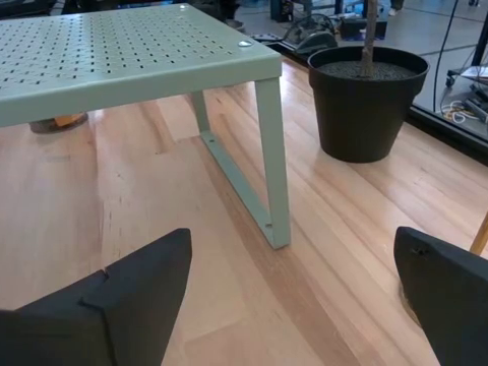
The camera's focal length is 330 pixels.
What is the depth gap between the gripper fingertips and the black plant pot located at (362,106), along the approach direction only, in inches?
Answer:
8.7
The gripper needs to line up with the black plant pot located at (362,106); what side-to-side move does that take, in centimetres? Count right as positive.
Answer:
8.2
